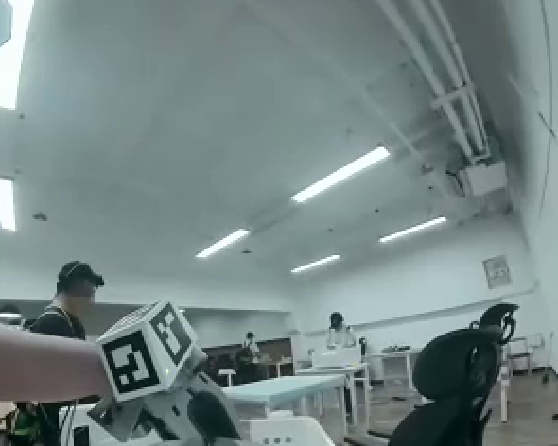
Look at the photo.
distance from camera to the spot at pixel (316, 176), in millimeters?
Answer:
About 4719mm.
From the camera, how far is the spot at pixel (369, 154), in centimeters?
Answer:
About 301.5cm.
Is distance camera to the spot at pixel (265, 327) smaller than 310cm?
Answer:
No.
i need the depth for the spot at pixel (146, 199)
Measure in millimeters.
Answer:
About 4416mm.
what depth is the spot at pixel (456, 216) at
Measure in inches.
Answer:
About 207.2in.
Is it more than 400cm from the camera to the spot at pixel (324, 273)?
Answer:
Yes.
